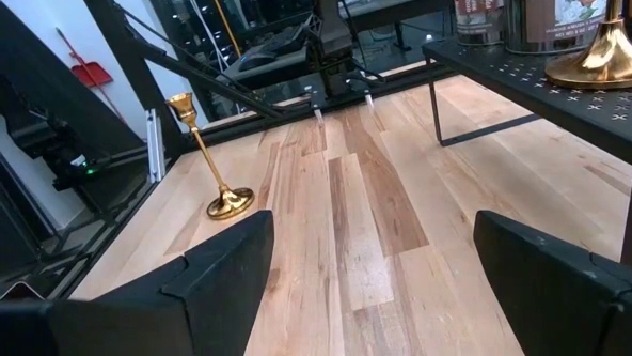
The left-right offset of the brass candlestick near (233, 201) with respect to the end effector is 7in left.
